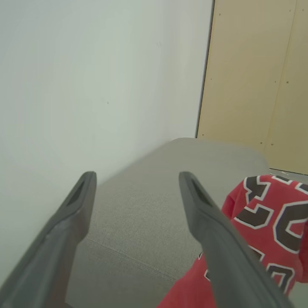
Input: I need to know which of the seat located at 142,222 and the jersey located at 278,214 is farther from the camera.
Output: The seat is the farther one.
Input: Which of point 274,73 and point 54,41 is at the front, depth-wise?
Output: Point 54,41 is the nearer one.
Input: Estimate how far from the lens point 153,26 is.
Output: Around 871 mm.
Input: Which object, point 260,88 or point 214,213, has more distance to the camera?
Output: It would be point 260,88.
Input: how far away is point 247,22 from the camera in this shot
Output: Somewhere near 1542 mm.
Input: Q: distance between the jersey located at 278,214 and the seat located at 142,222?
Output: Straight line: 351 mm.
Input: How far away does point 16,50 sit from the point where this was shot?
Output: The camera is 400 mm from point 16,50.
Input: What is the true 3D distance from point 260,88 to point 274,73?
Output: They're about 142 mm apart.
